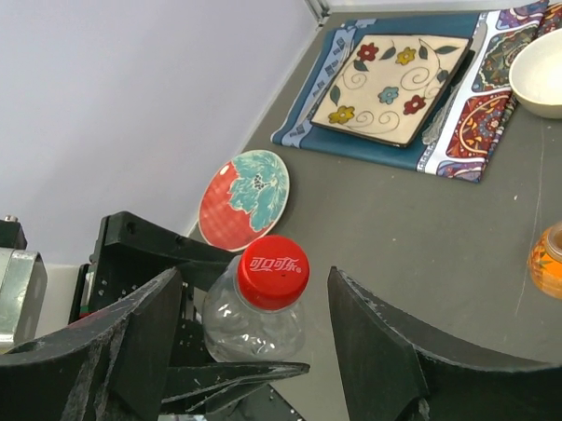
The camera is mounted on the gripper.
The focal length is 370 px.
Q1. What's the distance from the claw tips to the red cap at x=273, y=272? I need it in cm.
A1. 0.8 centimeters.

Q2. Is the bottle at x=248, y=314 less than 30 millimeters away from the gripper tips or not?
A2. No.

